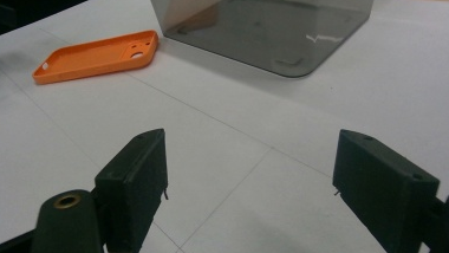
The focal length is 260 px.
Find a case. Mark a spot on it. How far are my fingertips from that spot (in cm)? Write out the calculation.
Where the fingertips would meet: pixel (247, 148), depth ≈ 11.2 cm
Case: pixel (96, 56), depth ≈ 34.1 cm
Forward = object depth - fingertip depth = 34.1 - 11.2 = 22.9 cm
Right of the fingertips ≈ -18.4 cm
Down from the fingertips ≈ -10.9 cm
Total distance = sqrt(forward^2 + right^2 + down^2) = sqrt(22.9^2 + (-18.4)^2 + (-10.9)^2) = 31.3 cm
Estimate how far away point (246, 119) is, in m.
0.216
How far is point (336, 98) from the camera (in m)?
0.217
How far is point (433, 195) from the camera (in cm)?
6.6
